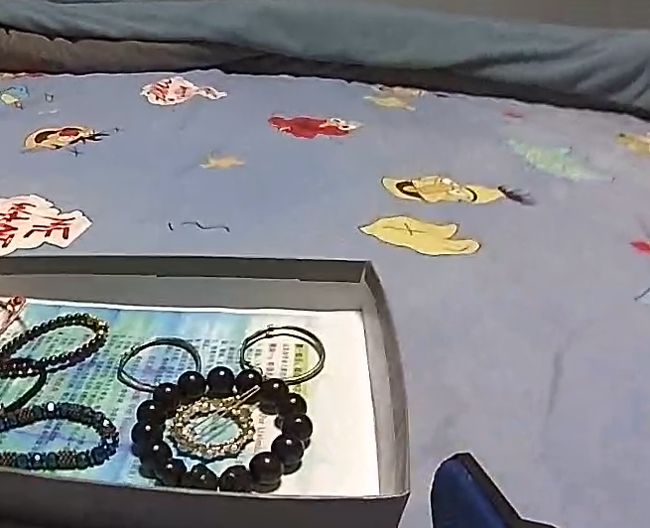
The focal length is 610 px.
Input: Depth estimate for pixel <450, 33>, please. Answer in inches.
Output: 46.3 inches
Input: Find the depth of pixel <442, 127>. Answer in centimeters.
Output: 87.7 centimeters
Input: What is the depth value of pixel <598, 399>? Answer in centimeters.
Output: 31.3 centimeters
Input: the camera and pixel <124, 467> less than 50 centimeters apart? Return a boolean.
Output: True
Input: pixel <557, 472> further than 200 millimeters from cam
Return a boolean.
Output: True
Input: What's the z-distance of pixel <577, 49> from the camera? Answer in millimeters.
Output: 1139 millimeters
